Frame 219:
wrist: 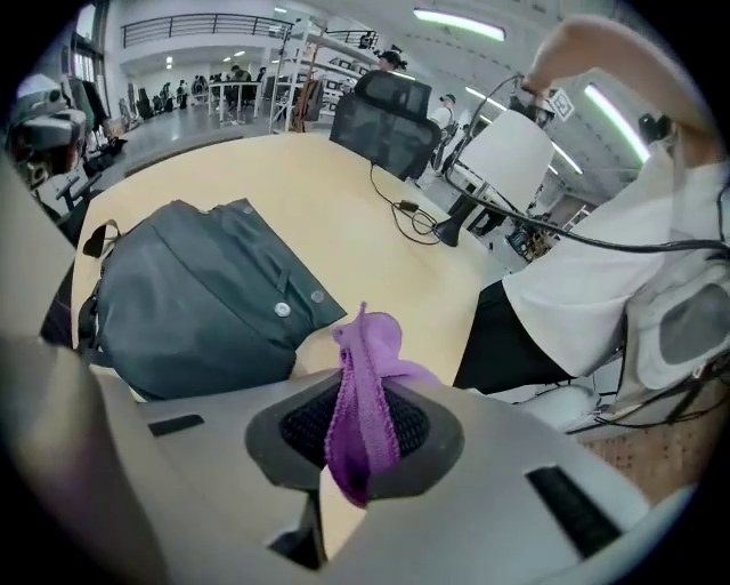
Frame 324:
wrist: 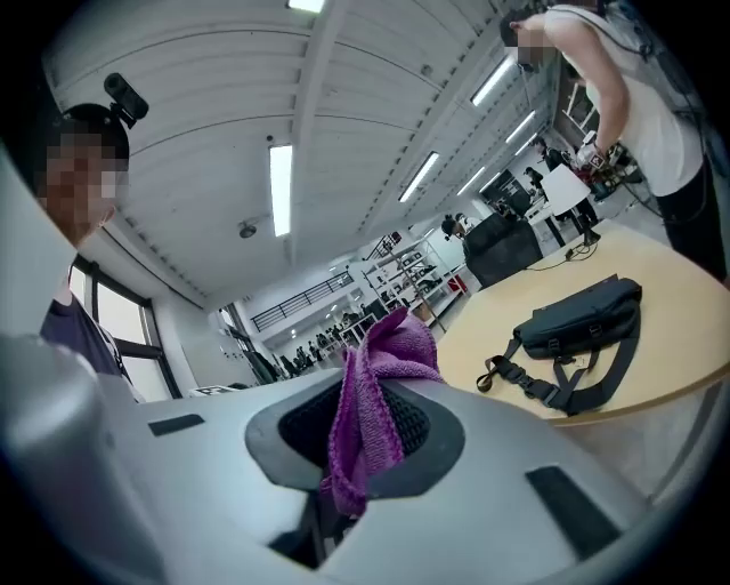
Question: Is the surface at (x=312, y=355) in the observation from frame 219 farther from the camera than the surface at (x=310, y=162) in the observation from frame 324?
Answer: No.

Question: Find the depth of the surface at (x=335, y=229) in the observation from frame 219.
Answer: 34.8 cm.

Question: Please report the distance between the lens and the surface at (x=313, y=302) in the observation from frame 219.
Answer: 22.6 cm.

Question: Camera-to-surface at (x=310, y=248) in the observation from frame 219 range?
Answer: 29.6 cm.

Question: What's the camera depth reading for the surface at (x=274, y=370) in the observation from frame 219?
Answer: 15.0 cm.

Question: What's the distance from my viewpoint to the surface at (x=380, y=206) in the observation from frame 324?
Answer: 344.2 cm.

